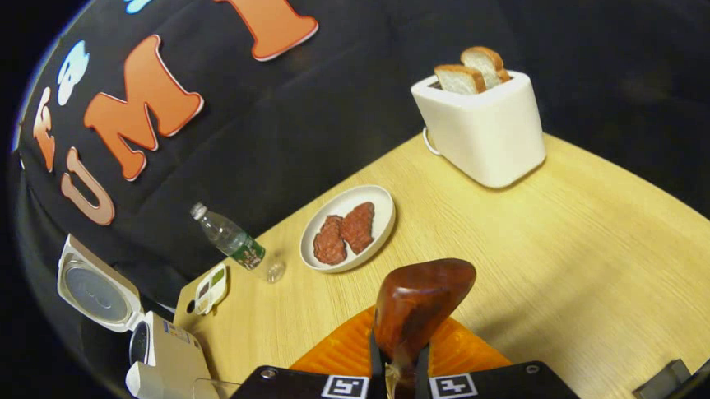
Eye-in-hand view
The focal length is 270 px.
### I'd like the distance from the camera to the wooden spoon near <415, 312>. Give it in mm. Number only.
81

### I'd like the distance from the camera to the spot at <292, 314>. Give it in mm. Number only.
395

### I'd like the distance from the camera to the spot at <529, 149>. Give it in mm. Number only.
291

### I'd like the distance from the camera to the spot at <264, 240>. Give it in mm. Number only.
668

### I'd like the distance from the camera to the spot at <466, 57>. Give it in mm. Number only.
302

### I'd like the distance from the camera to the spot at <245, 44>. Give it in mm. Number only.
462

